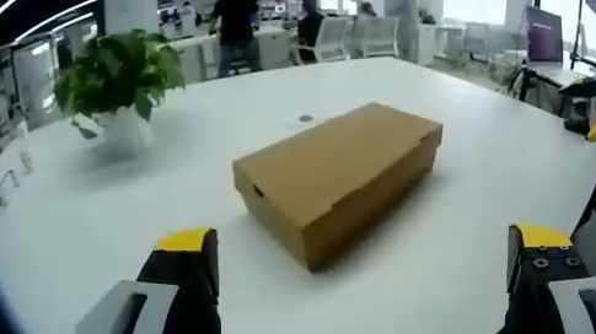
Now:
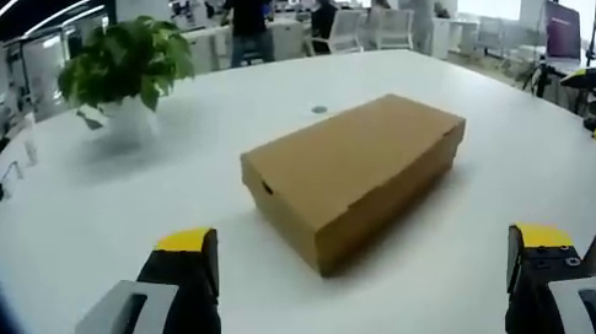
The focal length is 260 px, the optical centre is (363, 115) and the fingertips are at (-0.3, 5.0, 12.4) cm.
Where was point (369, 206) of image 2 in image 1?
[349, 208]
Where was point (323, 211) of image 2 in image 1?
[309, 210]
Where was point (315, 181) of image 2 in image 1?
[301, 184]
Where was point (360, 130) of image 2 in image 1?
[343, 138]
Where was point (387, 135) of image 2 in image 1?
[368, 142]
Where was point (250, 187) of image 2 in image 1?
[241, 191]
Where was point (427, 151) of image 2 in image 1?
[404, 156]
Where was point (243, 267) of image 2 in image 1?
[238, 266]
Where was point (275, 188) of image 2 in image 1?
[266, 191]
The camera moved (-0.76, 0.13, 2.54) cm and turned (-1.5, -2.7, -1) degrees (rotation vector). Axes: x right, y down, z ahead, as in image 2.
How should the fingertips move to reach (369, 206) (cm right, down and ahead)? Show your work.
Match in image 1: (349, 208)
Lens distortion: small
Corrected for the turn = (349, 208) rotated by (1.5, 2.7, 1) degrees = (360, 200)
Disparity in x = 360 − 369 = -9 px, too small to triangulate
Estimated depth ≈ 25.4 cm
Right of the camera ≈ 0.6 cm
Down from the camera ≈ 9.3 cm
Offset = (right, down, depth) − fingertips = (0.6, 9.3, 25.4) − (-0.3, 5.0, 12.4) = (0.9, 4.3, 13.0) cm
Between the fingers? no
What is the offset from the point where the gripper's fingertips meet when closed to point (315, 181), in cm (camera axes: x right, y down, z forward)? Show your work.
Match in image 1: (301, 184)
Lens distortion: small
Corrected for the turn = (301, 184) rotated by (1.5, 2.7, 1) degrees = (313, 175)
Disparity in y = 175 − 181 = -6 px, too small to triangulate
Estimated depth ≈ 25.6 cm
Right of the camera ≈ -4.9 cm
Down from the camera ≈ 6.7 cm
Offset = (right, down, depth) − fingertips = (-4.9, 6.7, 25.6) − (-0.3, 5.0, 12.4) = (-4.6, 1.7, 13.2) cm
Between the fingers? no
